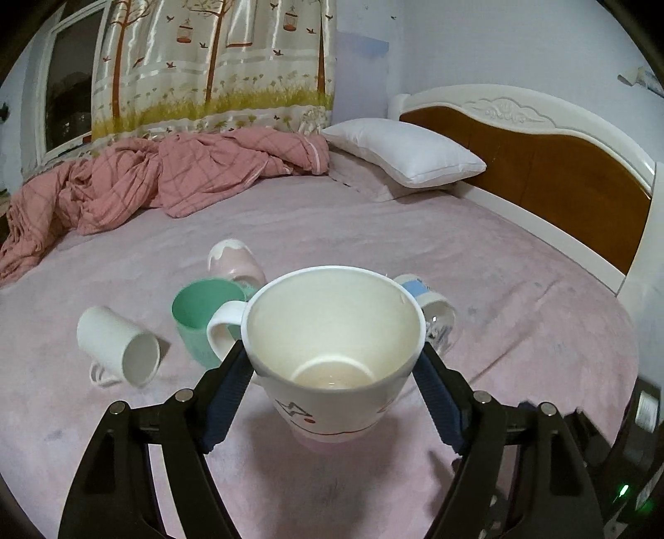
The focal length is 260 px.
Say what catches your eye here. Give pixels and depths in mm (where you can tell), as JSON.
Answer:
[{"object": "pink-and-white cup", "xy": [237, 261], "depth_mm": 355}, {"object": "pink blanket", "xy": [158, 174], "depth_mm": 724}, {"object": "pillow", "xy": [407, 154], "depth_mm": 717}, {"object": "headboard", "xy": [560, 158]}, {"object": "white mug", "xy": [120, 344], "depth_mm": 209}, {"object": "green cup", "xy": [203, 319]}]

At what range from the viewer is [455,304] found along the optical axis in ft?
1.29

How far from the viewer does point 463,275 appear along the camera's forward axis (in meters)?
0.47

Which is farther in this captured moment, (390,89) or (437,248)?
(390,89)

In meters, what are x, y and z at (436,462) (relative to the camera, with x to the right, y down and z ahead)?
(0.102, 0.178, 0.182)

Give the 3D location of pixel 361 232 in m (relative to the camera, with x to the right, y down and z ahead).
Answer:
(0.076, -0.108, 0.608)

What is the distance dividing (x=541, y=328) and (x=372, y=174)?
2.564ft

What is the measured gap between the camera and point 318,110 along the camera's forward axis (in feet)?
3.43

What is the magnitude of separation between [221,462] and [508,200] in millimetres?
1090

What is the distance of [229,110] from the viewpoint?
91.6 cm

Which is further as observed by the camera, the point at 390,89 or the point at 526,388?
the point at 390,89

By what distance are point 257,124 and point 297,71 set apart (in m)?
0.32

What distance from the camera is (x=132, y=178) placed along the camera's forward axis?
64.7 centimetres

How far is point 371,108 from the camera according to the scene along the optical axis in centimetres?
120.4

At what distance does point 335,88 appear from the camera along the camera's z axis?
1059mm

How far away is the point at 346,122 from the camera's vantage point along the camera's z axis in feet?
3.28

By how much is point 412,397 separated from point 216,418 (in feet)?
0.80
